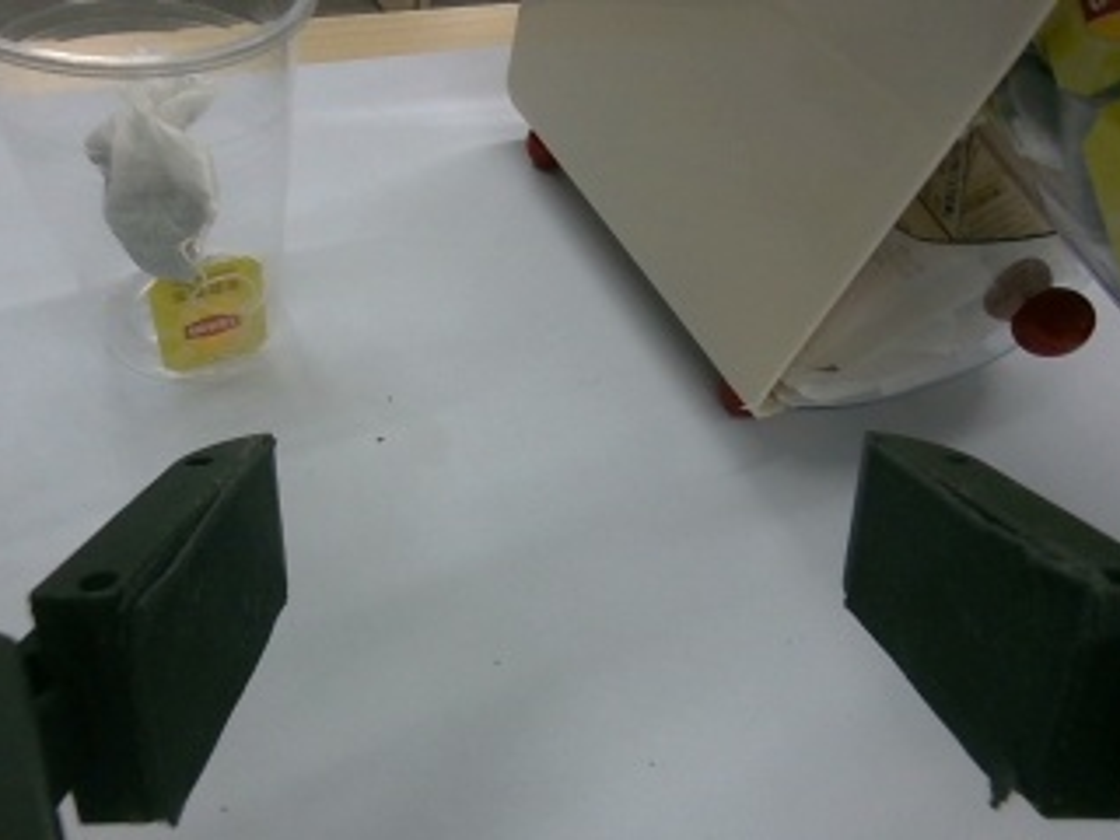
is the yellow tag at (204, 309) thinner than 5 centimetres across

Yes.

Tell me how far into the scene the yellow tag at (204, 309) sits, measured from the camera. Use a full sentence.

The yellow tag at (204, 309) is at a depth of 19.0 centimetres.

